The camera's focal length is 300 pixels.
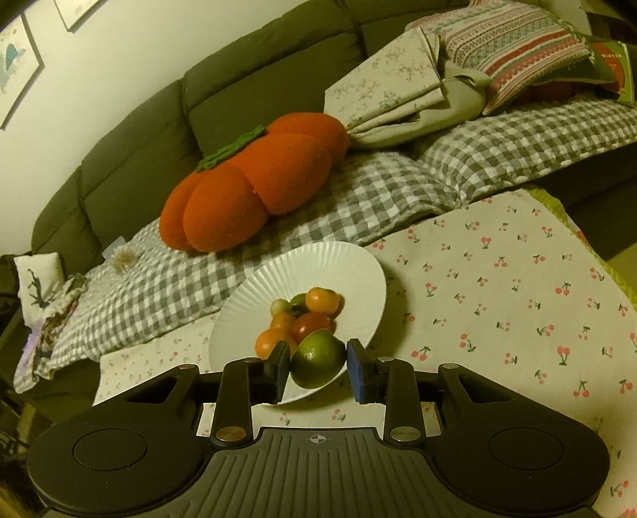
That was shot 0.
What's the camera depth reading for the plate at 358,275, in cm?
31.6
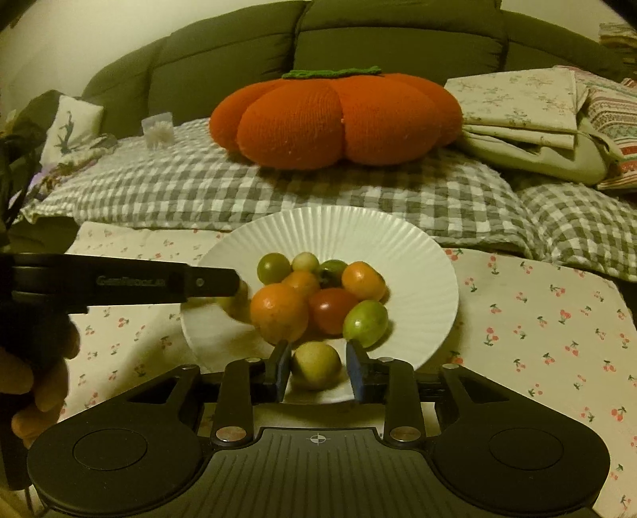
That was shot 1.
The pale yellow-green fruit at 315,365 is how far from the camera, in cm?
13.1
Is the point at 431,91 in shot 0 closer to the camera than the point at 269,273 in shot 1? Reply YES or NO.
NO
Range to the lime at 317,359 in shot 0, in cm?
12.9
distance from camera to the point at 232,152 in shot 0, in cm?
43.4
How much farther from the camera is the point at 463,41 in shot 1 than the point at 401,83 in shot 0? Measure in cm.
6.9
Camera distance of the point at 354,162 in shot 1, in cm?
32.0
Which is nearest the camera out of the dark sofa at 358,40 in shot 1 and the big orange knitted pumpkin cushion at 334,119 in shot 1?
big orange knitted pumpkin cushion
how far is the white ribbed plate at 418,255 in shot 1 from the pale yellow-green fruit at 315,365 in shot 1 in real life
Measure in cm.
15.2
